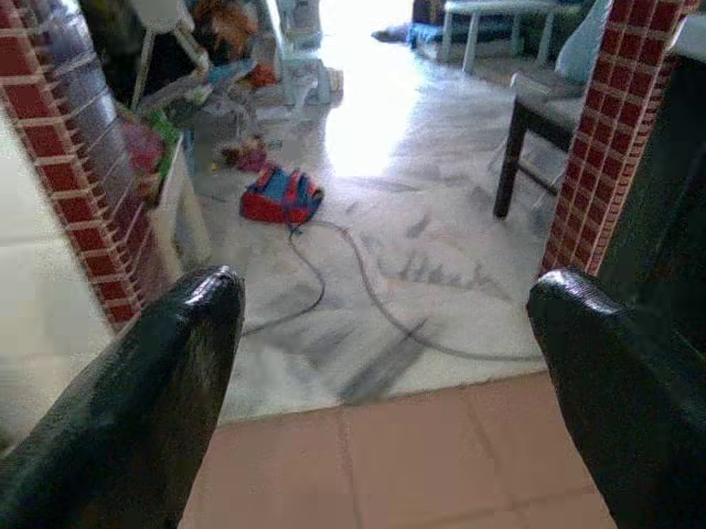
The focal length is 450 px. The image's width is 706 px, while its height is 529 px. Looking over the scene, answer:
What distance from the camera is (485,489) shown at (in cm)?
81.6

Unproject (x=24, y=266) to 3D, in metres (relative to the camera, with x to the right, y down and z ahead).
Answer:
(-0.504, 0.015, 0.688)

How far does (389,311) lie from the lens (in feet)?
3.746

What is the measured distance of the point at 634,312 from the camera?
7.5cm

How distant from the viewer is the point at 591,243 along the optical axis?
0.854 metres

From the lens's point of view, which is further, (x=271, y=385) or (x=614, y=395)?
(x=271, y=385)

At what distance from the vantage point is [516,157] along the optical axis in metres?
1.317

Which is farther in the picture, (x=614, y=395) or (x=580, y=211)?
(x=580, y=211)

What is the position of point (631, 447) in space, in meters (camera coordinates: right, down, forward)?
(0.043, 0.029, 0.068)

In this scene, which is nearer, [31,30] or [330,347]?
[31,30]

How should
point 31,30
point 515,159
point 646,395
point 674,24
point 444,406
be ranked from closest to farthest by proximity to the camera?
point 646,395, point 31,30, point 674,24, point 444,406, point 515,159

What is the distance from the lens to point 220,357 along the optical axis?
0.276ft

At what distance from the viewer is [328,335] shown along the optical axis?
1089 mm

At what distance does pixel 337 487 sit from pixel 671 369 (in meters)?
0.873

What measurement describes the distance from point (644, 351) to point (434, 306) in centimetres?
109.8

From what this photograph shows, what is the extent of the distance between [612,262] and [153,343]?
94.8cm

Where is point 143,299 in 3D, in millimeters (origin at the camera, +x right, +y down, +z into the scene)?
(-352, 72, 756)

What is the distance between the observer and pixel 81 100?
1.999ft

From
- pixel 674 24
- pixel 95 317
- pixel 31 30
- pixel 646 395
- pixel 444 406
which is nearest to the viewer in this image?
pixel 646 395

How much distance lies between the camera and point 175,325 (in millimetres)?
70

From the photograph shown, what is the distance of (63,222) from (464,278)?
0.936 metres

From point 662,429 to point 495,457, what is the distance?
0.902 meters

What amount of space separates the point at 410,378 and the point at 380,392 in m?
0.077
